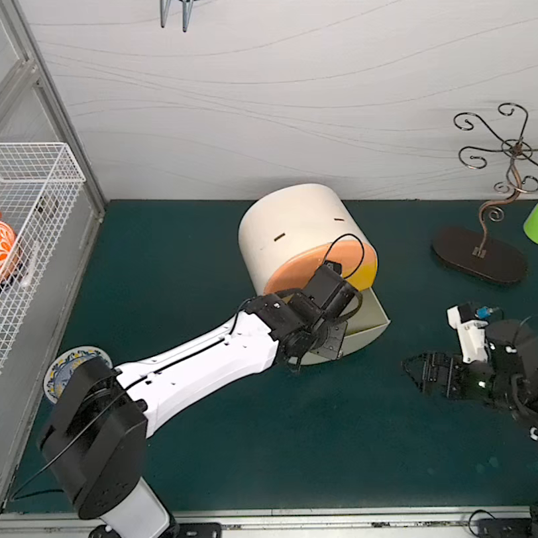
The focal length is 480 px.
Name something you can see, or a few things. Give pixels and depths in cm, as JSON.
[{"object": "brown metal cup stand", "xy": [482, 256], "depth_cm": 111.4}]
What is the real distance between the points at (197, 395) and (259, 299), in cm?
15.8
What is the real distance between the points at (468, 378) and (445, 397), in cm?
4.9
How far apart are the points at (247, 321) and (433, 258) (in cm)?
66.5
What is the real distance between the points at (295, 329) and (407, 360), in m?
0.259
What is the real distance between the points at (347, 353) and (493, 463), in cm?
31.3
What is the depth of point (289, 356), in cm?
60.5
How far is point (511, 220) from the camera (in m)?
0.966
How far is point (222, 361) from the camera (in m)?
0.522
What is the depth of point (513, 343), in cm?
60.8
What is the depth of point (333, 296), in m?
0.654
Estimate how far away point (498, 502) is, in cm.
83.0
